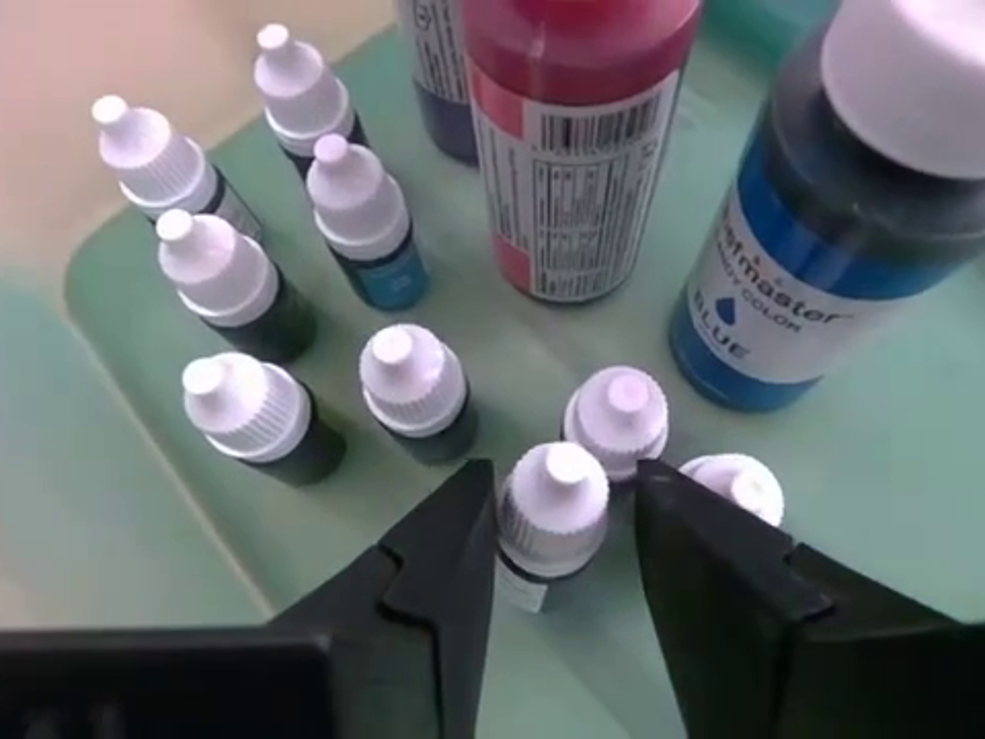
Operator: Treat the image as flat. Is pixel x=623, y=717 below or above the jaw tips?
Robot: In the image, pixel x=623, y=717 is below the jaw tips.
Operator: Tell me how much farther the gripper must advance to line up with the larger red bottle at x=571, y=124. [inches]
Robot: Still 0.4 in.
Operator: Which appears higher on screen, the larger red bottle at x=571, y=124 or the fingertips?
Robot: The larger red bottle at x=571, y=124 is higher in the image.
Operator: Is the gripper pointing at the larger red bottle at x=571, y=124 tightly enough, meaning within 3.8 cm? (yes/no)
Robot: no
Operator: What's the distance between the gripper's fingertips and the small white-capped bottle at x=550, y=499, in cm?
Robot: About 1.5 cm from the small white-capped bottle at x=550, y=499.
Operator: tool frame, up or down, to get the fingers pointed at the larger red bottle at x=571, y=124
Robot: In the tool frame, the vertical direction toward the larger red bottle at x=571, y=124 is up.
